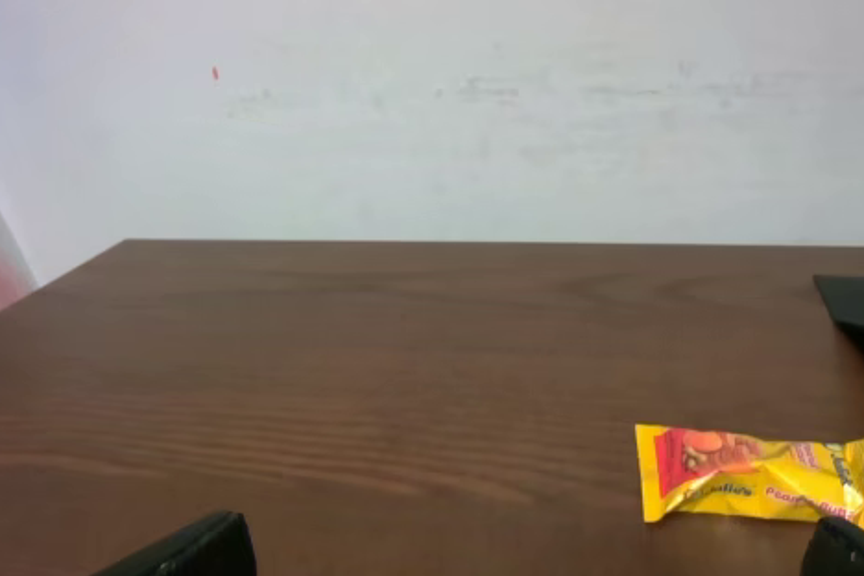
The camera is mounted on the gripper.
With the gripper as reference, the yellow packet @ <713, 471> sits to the right.
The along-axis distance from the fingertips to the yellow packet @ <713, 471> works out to 17 cm.
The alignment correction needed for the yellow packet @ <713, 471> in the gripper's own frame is 10 cm right and 12 cm down.
